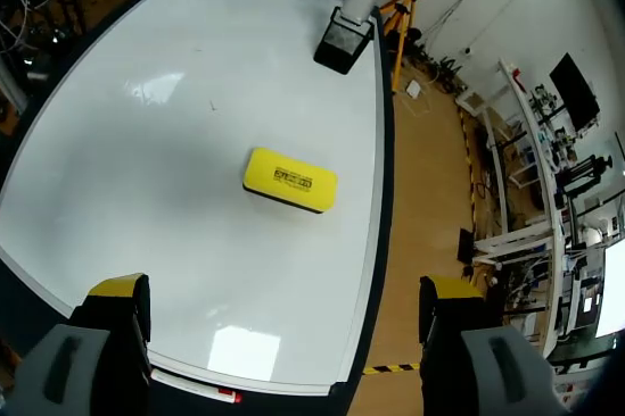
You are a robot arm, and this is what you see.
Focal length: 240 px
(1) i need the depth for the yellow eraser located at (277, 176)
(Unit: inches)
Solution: 10.9 in
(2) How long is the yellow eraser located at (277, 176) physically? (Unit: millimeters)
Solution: 109 mm
